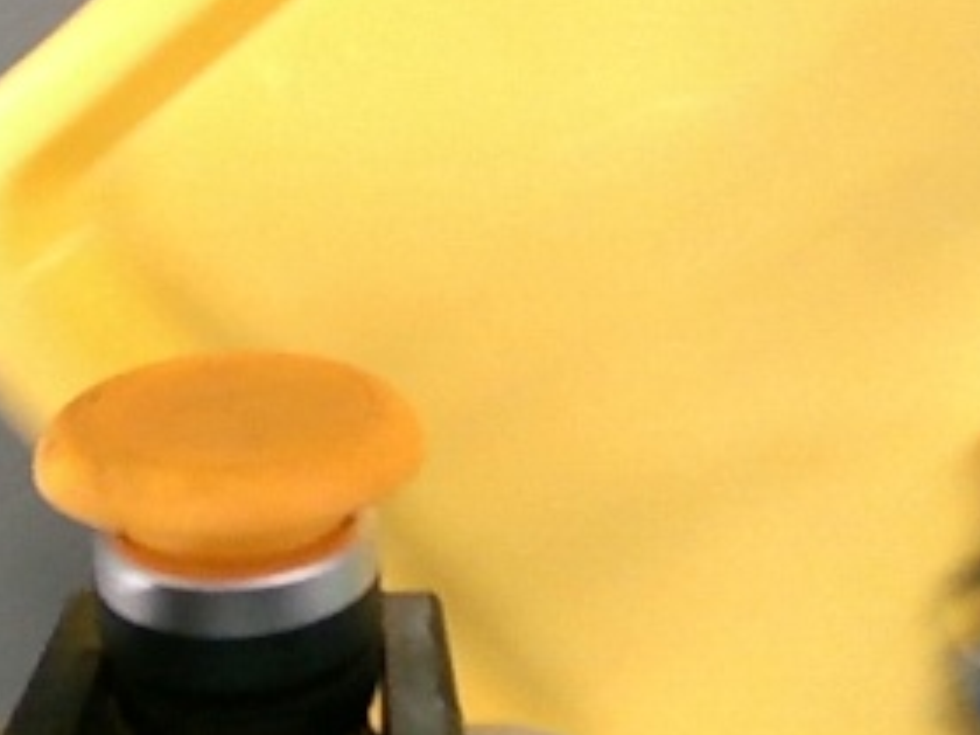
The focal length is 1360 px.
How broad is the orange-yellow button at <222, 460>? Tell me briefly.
0.041 m wide.

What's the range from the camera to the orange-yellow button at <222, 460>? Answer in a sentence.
It's about 0.139 m away.

